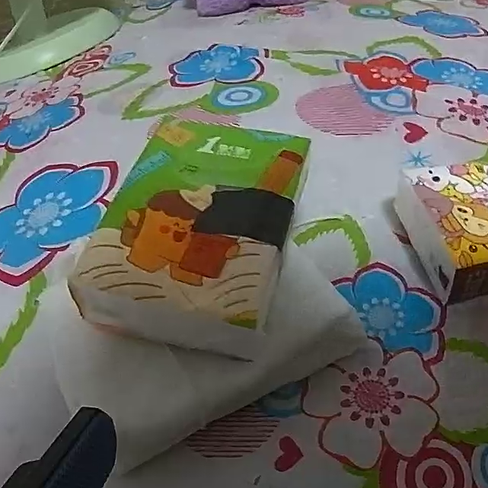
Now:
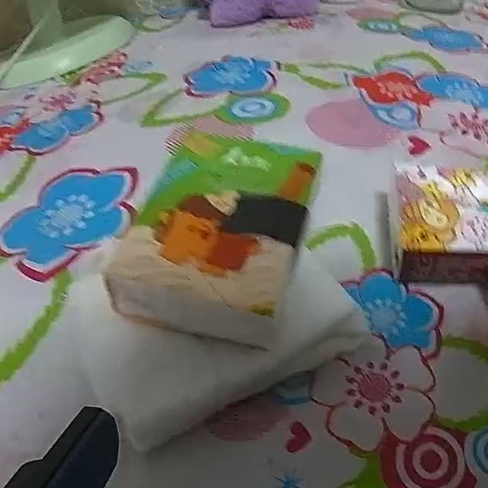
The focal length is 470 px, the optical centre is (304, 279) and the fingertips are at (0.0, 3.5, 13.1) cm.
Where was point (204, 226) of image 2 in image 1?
[178, 226]
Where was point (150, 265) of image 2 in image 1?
[117, 272]
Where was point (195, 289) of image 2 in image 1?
[166, 299]
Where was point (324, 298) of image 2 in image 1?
[315, 299]
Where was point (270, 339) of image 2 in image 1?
[254, 349]
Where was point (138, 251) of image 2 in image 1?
[104, 257]
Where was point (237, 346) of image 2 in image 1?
[217, 357]
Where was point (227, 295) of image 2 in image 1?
[202, 304]
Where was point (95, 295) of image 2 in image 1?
[66, 302]
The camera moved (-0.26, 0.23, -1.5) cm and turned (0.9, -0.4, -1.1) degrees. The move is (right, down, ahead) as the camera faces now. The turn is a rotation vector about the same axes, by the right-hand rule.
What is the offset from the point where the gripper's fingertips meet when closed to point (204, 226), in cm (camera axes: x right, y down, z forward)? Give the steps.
Match in image 1: (178, 226)
Lens distortion: small
Without the rotation = (178, 226) rotated by (-0.9, 0.4, 1.1) degrees = (183, 231)
Parallax in x = 183 - 204 = -21 px
Pixels from centre = 183 - 304 = -121 px
Depth = (focal length * move right - pixels from centre * move ahead) / parallax = (470 * (-0.26) - (-121) * (-1.5)) / (-21) = (-122.2 - 181.5) / (-21) = -303.7 / (-21) = 14.5 cm
Right of the camera = (x - centre x) * depth / focal length = (204 - 304) * 14.5 / 470 = -3.1 cm
Down from the camera = (y - centre y) * depth / focal length = (226 - 279) * 14.5 / 470 = -1.6 cm
Offset = (right, down, depth) - fingertips = (-3.1, -1.6, 14.5) - (0.0, 3.5, 13.1) = (-3.1, -5.1, 1.4) cm
Between the fingers? no
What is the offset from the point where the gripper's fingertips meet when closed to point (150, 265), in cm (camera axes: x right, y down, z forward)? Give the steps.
Match in image 1: (117, 272)
Lens distortion: too large to triangulate
Estimated depth: about 12.7 cm
Right of the camera = (x - centre x) * depth / focal length = (150 - 304) * 12.7 / 470 = -4.2 cm
Down from the camera = (y - centre y) * depth / focal length = (265 - 279) * 12.7 / 470 = -0.4 cm
Offset = (right, down, depth) - fingertips = (-4.2, -0.4, 12.7) - (0.0, 3.5, 13.1) = (-4.2, -3.9, -0.4) cm
Between the fingers? no
